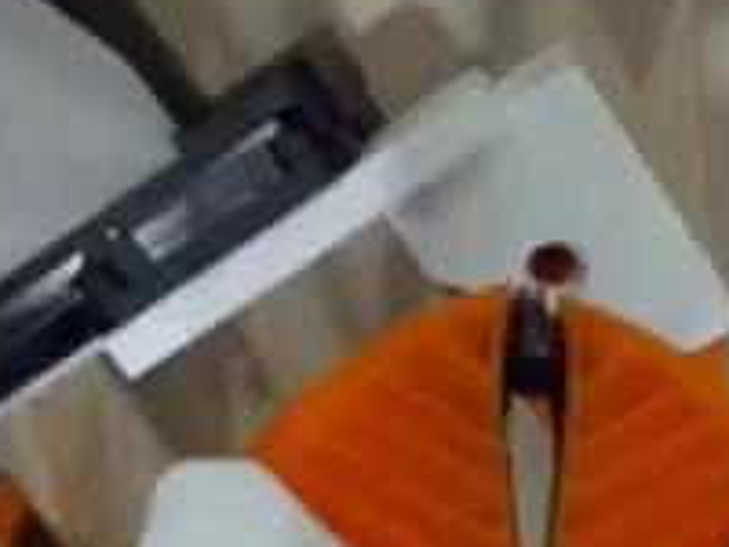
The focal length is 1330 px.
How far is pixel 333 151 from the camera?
20.9 cm

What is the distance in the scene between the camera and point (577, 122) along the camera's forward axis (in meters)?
0.213

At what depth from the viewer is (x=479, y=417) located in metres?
0.171

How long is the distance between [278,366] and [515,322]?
0.244 meters

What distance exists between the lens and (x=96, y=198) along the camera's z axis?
0.204 m

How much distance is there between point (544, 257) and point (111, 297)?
0.234 ft

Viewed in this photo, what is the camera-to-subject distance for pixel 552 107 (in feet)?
0.698

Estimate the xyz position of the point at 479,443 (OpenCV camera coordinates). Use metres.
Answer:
(0.015, 0.022, 0.169)

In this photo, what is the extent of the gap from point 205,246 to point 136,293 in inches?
0.52

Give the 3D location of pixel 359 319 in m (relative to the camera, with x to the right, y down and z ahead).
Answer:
(-0.001, 0.014, 0.413)

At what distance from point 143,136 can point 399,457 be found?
0.065 meters

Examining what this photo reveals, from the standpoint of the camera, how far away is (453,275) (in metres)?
0.223

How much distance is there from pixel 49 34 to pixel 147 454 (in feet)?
0.877

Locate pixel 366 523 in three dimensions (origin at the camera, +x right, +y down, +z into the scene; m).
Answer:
(0.000, 0.030, 0.159)

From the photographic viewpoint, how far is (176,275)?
21.1 cm

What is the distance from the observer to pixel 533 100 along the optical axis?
8.35 inches

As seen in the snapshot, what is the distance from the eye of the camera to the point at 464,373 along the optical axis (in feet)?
0.578

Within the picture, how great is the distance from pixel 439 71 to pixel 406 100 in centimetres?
1.3
